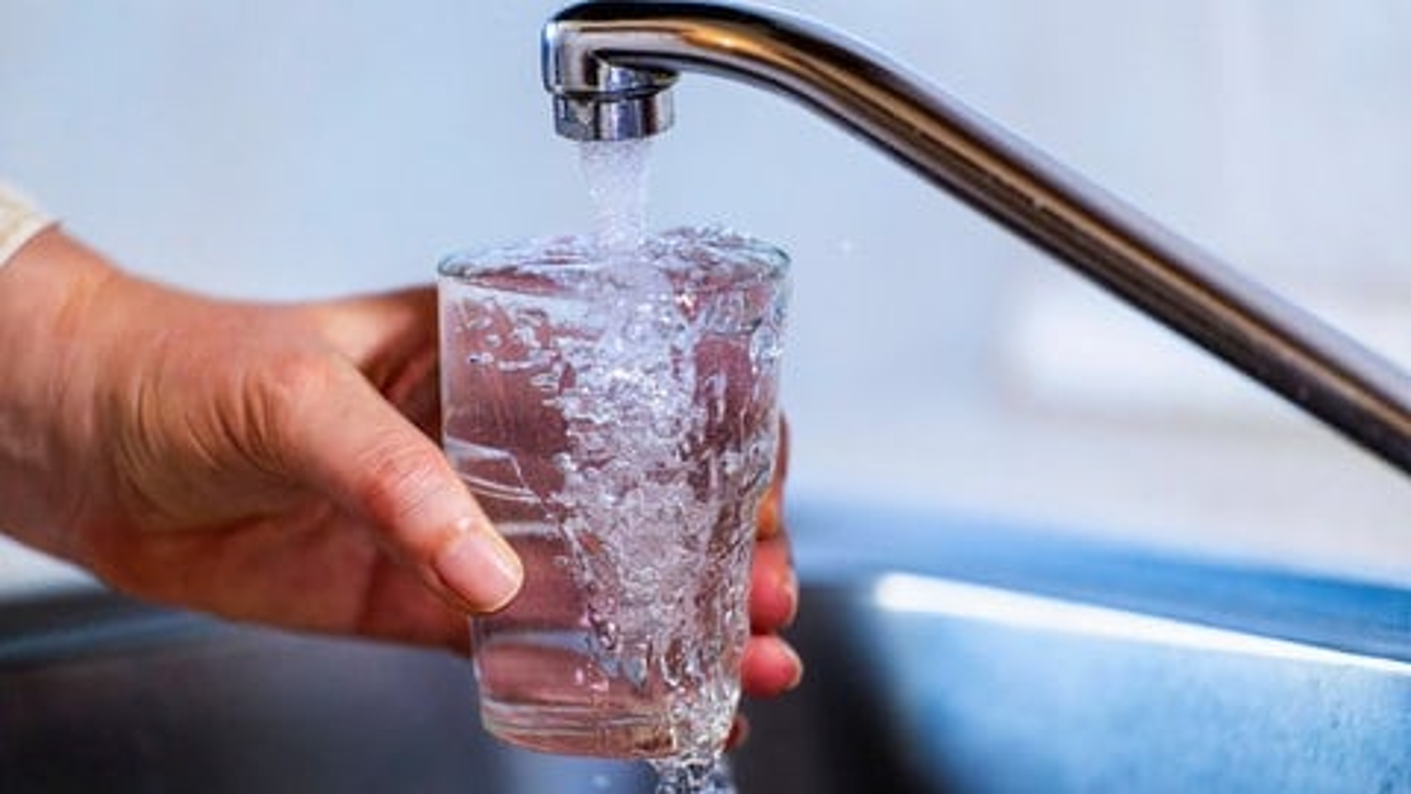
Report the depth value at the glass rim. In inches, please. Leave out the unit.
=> 33.5
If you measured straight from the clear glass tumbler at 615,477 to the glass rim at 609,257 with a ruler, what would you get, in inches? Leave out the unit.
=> 1.9
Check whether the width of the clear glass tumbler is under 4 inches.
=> Yes.
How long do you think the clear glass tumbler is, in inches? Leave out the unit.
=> 4.1
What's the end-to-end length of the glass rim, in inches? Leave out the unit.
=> 2.9
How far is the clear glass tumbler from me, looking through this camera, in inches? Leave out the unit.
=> 33.0
